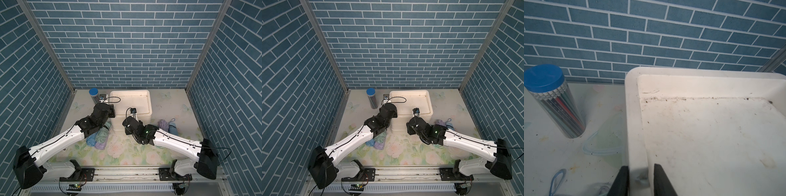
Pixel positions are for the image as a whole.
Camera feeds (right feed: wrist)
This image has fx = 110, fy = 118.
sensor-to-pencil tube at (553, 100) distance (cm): 23.3
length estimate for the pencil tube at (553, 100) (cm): 20.4
